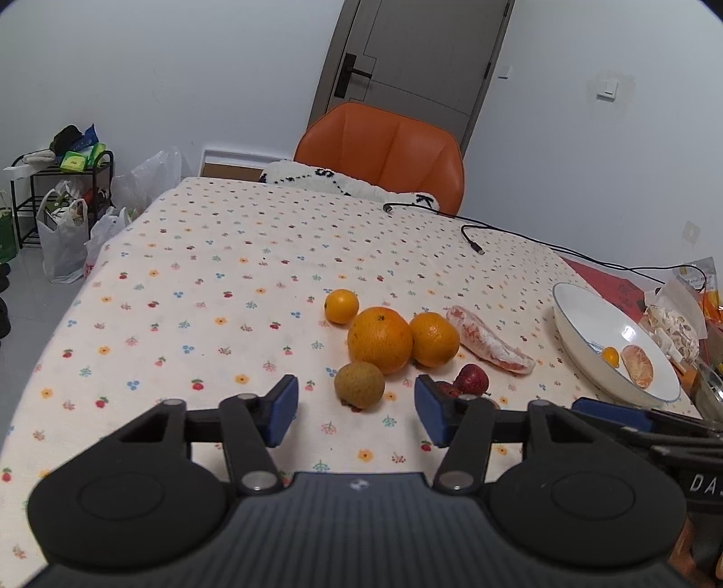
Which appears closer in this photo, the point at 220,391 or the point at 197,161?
the point at 220,391

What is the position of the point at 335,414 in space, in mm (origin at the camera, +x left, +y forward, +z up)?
(14, 176, -61)

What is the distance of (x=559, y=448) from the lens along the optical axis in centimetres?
6.3

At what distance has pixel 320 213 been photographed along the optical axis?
422mm

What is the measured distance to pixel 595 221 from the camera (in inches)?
37.28

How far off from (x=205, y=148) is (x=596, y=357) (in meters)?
1.711

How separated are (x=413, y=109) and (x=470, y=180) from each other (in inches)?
19.18

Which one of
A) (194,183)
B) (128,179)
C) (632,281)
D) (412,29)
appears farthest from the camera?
(412,29)

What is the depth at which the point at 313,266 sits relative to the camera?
11.90 inches

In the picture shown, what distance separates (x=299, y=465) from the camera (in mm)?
144

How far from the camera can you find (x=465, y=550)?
4.0 cm

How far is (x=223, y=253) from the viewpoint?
27.6 centimetres

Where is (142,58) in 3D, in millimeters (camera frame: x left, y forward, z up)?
(1031, 1020, 1157)

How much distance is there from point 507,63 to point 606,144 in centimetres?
83.3

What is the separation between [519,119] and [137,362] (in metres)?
1.693

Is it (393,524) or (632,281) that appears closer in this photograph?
(393,524)

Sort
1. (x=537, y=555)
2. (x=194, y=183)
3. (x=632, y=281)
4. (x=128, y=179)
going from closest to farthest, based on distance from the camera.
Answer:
1. (x=537, y=555)
2. (x=194, y=183)
3. (x=632, y=281)
4. (x=128, y=179)

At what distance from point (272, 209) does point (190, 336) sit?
24.5 centimetres

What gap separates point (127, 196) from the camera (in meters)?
1.189

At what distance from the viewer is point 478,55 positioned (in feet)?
4.510

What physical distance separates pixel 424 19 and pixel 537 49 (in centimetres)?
58.2

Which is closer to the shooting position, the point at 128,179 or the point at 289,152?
the point at 128,179

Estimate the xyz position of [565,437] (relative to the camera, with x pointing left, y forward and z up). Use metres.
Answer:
(-0.060, 0.079, -0.039)
